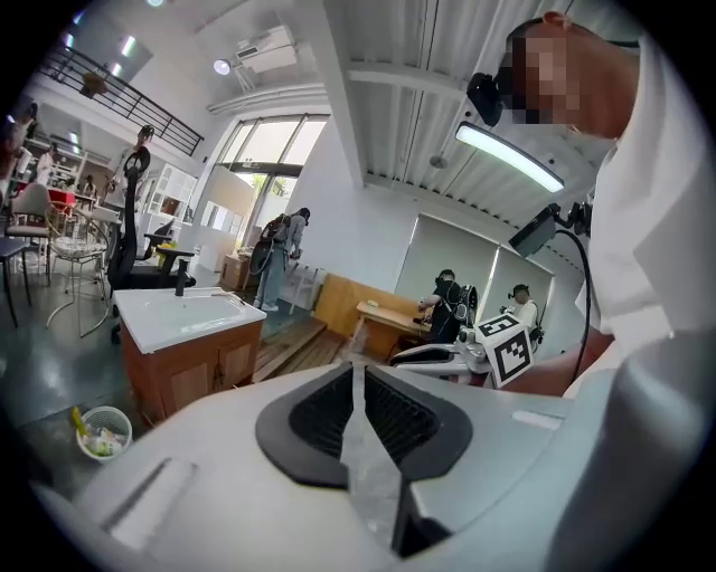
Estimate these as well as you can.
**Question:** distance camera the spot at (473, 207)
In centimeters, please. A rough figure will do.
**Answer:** ~257 centimeters

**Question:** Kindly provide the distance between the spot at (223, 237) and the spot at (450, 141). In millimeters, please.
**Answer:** ~3960 millimeters

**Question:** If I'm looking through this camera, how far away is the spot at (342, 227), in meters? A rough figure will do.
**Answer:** ~2.87 meters

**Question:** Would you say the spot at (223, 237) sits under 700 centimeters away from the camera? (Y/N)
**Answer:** Y

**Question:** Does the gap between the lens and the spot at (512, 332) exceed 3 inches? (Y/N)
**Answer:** Y

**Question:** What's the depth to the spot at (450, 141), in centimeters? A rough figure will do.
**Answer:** ~126 centimeters

